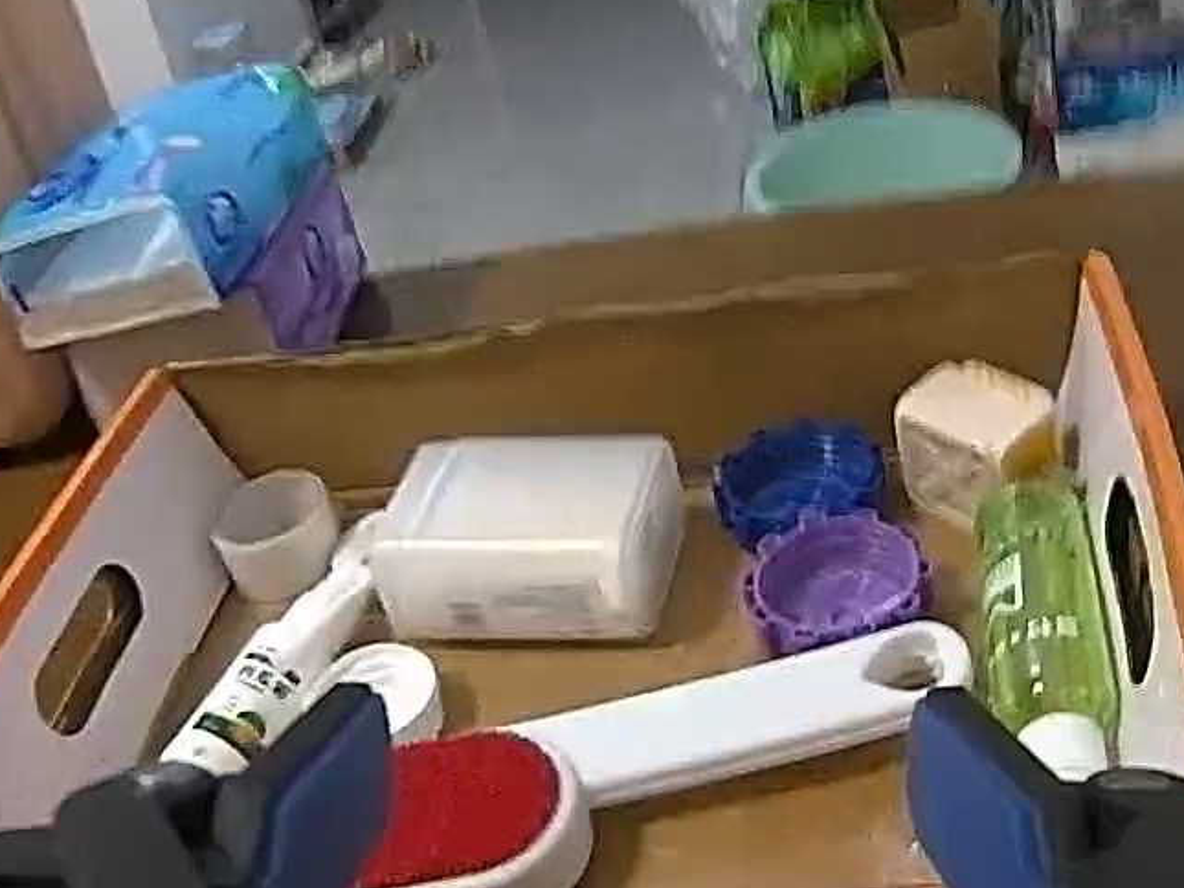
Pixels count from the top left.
If the robot picked up the green bottle near (1050, 654), it would carry it to the white handle near (815, 703) by moving it to the left in the frame.
Vertical direction in the photo, the white handle near (815, 703) to the soap block near (970, 430): up.
Toward the soap block near (970, 430), the purple lid near (836, 578) must move in the image in this vertical direction: up.
